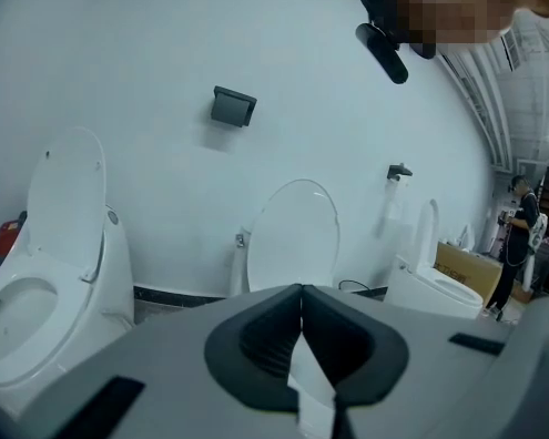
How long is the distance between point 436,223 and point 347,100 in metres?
1.157

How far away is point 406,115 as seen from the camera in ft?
2.877

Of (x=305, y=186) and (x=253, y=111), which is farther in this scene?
(x=253, y=111)

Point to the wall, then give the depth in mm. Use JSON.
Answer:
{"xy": [296, 150], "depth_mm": 786}

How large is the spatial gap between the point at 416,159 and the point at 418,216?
1.795ft

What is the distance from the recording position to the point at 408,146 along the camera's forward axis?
37.82 inches

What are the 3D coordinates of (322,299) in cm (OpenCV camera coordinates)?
(2.5, 4.5, 8.7)

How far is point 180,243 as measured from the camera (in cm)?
78.9

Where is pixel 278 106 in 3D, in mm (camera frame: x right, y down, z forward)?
(10, -537, 700)

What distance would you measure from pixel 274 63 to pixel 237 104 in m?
0.334

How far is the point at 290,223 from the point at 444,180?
1882mm

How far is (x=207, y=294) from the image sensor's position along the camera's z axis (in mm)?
907

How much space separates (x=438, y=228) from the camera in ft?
3.144

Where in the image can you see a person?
[520,243]

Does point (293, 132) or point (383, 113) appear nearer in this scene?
point (293, 132)

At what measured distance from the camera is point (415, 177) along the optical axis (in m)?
1.066

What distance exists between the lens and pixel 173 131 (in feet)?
2.069

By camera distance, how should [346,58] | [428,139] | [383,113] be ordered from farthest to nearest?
[428,139] → [383,113] → [346,58]

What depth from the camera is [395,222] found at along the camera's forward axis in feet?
3.714
